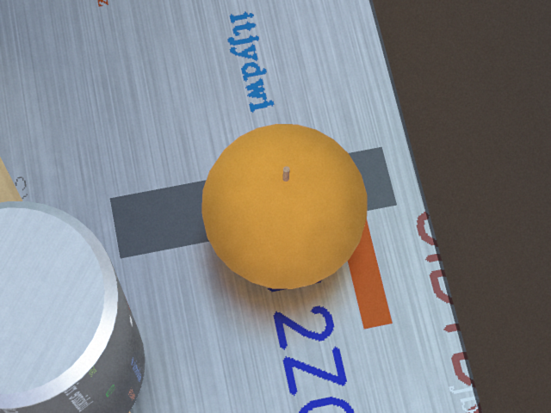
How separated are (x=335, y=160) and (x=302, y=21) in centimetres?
11.2

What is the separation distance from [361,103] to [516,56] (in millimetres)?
312

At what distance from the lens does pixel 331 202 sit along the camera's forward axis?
0.473 metres

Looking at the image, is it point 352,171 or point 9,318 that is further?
point 352,171

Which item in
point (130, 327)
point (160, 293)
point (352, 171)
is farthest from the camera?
point (160, 293)

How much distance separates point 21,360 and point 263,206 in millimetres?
118

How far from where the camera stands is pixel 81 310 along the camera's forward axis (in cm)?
40.5

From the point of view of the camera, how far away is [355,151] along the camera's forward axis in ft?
1.789

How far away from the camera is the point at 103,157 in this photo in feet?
1.781

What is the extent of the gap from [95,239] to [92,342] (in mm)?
37

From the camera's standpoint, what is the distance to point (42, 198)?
53.6 cm

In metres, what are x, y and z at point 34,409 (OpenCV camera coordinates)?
(-0.082, 0.069, 0.404)

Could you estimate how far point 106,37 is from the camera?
1.850 feet

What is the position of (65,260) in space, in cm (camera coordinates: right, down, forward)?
(-7.3, 1.9, 41.1)

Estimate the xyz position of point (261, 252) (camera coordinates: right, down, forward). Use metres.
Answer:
(-0.006, 0.018, 0.474)

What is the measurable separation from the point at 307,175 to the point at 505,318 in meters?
0.567

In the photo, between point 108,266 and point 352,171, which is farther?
point 352,171

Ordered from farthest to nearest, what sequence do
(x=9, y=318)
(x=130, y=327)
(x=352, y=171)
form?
(x=352, y=171) → (x=130, y=327) → (x=9, y=318)

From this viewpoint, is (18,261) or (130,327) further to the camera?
(130,327)

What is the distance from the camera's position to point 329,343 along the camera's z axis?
0.514 meters

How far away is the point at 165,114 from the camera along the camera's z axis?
21.67 inches

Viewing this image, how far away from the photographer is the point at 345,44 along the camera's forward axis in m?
0.564
